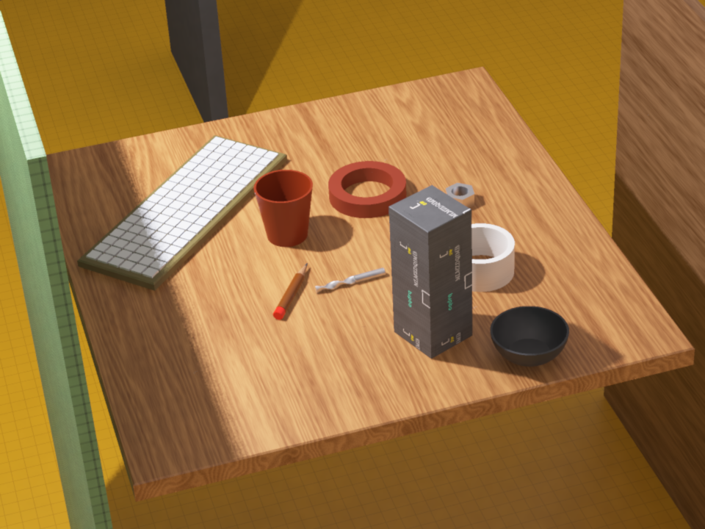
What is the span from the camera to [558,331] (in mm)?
2286

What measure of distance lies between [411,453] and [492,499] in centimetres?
19.1

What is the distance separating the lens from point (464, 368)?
2.270 metres

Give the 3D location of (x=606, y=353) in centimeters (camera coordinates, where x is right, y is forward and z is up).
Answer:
(32.8, 228.0, -11.5)

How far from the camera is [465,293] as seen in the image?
2.270 m

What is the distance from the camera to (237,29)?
4637mm

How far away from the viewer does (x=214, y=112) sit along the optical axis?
4132 mm

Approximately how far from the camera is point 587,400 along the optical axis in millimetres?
3399

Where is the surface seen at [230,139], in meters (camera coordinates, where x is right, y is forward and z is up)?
(-0.187, 2.706, 0.190)

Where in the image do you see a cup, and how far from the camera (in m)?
(285, 206), 2.444 m

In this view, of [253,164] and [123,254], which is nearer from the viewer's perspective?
[123,254]

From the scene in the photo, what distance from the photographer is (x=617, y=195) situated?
311.0 cm

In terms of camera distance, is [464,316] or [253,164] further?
[253,164]

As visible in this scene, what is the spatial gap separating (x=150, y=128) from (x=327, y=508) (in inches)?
54.48

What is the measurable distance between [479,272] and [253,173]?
1.404 ft

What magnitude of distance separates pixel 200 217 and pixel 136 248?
11.3cm

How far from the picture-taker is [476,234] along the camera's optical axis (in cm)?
244.2

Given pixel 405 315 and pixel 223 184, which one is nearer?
pixel 405 315
